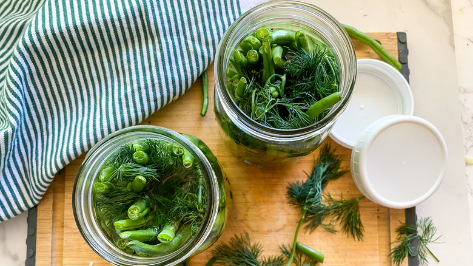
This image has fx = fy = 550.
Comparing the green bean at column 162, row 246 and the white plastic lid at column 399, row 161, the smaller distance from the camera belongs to the green bean.
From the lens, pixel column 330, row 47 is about 42.5 cm away.
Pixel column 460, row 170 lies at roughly 56.6 cm from the camera.
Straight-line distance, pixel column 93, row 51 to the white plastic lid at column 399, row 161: 29.8 cm.
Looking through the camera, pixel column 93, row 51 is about 50.3 cm away.
